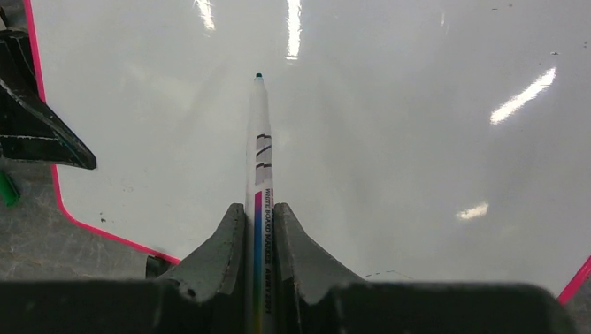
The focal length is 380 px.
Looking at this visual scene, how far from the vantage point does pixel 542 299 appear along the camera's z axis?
0.118 ft

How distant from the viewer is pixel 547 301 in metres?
0.036

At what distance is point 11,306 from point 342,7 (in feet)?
0.726

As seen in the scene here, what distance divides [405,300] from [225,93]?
0.800 feet

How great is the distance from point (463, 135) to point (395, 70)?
0.056 metres

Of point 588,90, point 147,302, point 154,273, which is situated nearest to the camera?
point 147,302

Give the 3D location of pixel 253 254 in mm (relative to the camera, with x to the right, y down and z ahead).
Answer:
(-13, 27, 114)

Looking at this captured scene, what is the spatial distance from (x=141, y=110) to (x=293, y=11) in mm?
141

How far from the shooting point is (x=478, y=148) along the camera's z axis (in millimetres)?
234

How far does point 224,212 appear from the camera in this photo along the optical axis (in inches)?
12.15

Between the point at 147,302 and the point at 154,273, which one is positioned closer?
the point at 147,302

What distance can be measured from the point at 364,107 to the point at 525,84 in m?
0.085

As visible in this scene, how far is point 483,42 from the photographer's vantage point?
0.210 m

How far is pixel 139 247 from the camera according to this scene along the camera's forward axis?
356 mm

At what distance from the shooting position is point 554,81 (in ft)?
0.687

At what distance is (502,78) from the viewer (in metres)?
0.215

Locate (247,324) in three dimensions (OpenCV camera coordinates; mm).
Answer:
(-13, 42, 99)

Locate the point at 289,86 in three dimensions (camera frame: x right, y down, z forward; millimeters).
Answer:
(-4, -52, 248)

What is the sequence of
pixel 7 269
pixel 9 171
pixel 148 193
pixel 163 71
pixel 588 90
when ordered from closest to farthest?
pixel 588 90 < pixel 163 71 < pixel 148 193 < pixel 7 269 < pixel 9 171

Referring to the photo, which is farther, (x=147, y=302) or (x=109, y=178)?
(x=109, y=178)

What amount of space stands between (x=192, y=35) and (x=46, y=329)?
0.248m

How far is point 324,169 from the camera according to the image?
0.877 feet

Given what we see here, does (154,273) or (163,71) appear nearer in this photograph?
(163,71)
